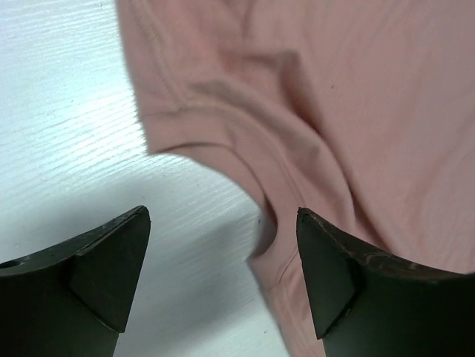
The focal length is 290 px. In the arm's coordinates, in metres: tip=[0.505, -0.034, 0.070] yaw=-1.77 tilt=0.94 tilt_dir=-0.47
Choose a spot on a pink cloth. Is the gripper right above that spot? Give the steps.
Pink cloth: pixel (332, 105)
Going straight down, the gripper lands at: (198, 206)
Gap right in the picture ≈ 0.106 m
Gap up in the picture ≈ 0.077 m
Picture right, in the arm's axes = (cos(yaw), sin(yaw)) = (cos(-1.77), sin(-1.77)) = (-0.198, -0.980)
Picture up, in the arm's axes = (-sin(yaw), cos(yaw)) = (0.980, -0.198)
Move = gap right · picture right + gap up · picture up = 0.106 · (-0.198, -0.980) + 0.077 · (0.980, -0.198) = (0.054, -0.119) m
Target = tip + move = (0.505, -0.034) + (0.054, -0.119) = (0.559, -0.153) m
Distance to move = √(0.054² + (-0.119)²) = 0.131 m
Lined up (within 0.02 m)? 0.131 ≥ 0.02, so no
